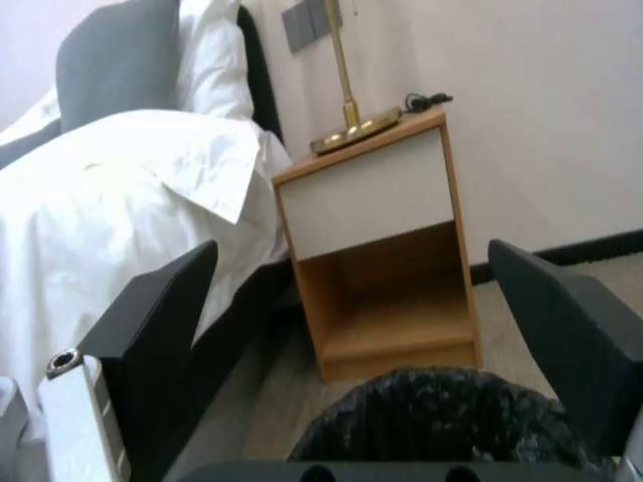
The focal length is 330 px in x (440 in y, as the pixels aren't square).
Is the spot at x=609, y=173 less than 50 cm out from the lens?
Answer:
No
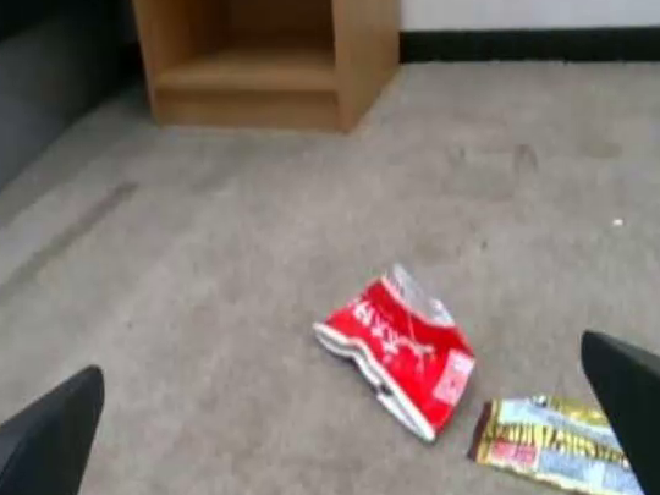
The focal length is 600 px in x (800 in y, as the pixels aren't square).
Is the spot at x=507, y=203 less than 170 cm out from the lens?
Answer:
Yes
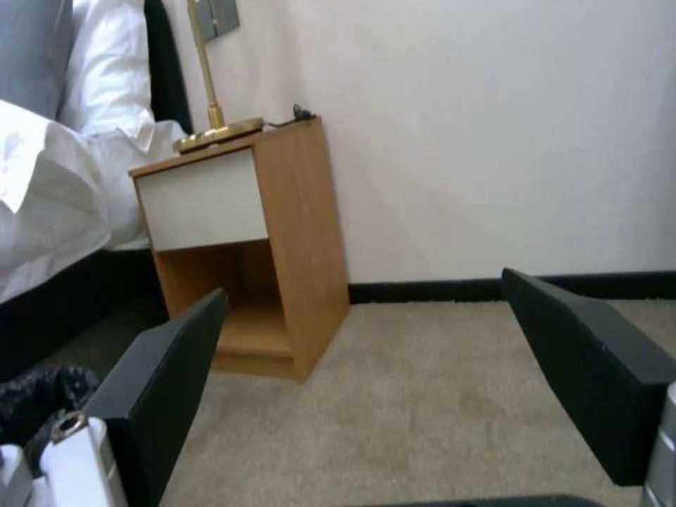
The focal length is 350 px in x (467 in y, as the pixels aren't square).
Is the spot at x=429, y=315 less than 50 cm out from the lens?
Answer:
No
